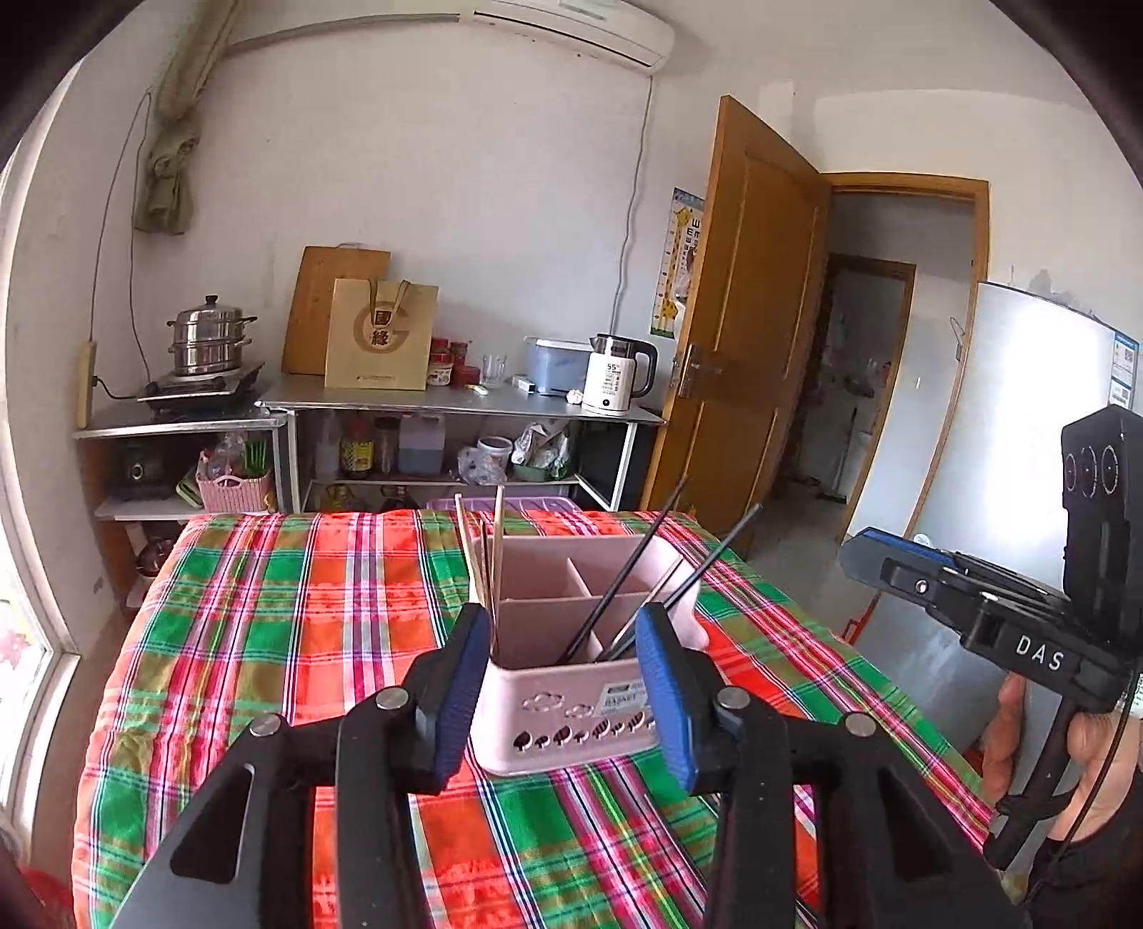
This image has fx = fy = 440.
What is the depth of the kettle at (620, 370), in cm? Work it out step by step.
True span ≈ 23.3 cm
Opposite edges: (615, 414), (625, 338)
Span in pixels = √((625 − 615)² + (414 − 338)²) = 77 px
Depth = focal length × true span / span in pixels = 440 × 23.3 / 77 = 133.1 cm
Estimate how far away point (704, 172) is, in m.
1.48
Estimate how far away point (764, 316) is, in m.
1.44
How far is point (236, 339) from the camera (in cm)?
92.4
